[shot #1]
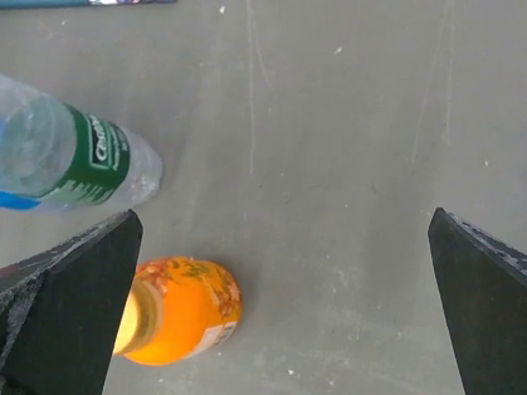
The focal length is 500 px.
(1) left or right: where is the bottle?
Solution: left
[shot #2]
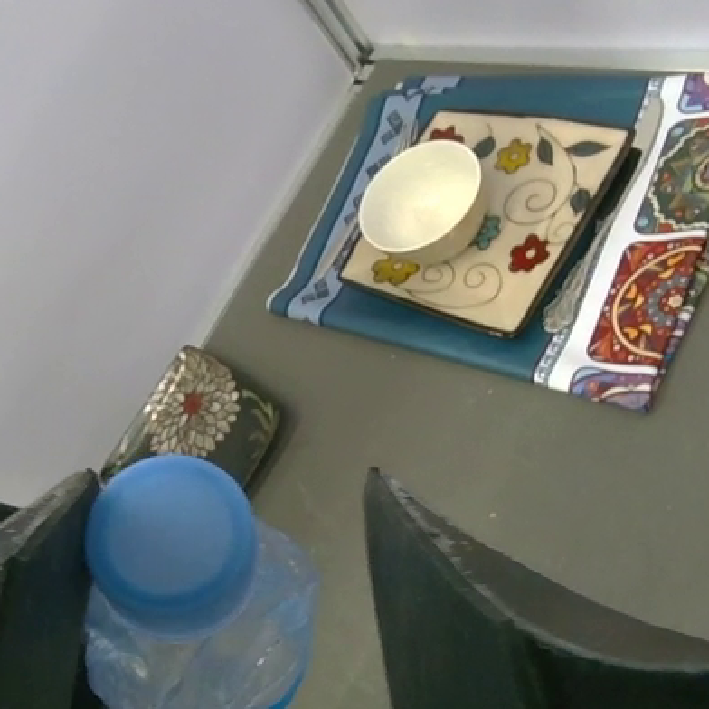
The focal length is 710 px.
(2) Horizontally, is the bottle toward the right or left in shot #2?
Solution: left
